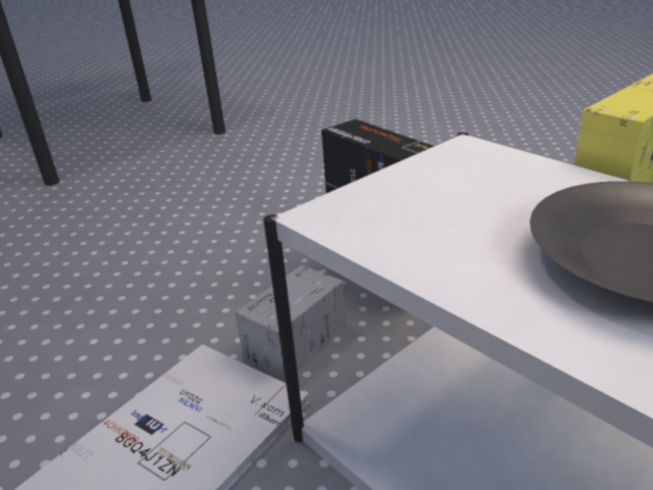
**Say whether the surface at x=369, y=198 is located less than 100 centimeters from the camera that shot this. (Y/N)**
Y

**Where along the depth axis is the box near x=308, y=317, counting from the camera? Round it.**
66 centimeters

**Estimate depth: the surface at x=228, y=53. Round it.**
211 centimeters

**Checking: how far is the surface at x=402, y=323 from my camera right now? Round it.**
73 centimeters

